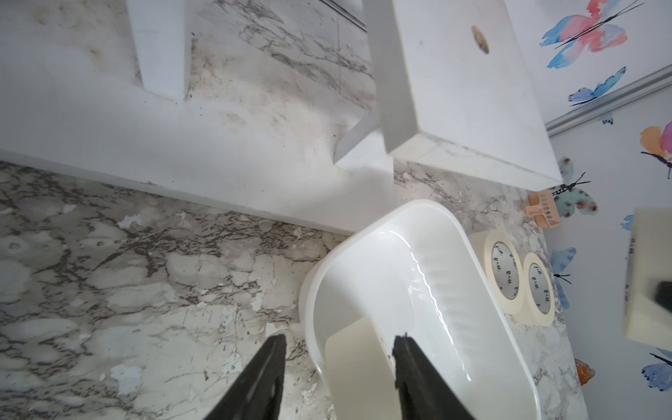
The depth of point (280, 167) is 20.9 centimetres.
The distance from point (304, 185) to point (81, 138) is 14.7 centimetres.
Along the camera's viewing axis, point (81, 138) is 14.2 centimetres out.
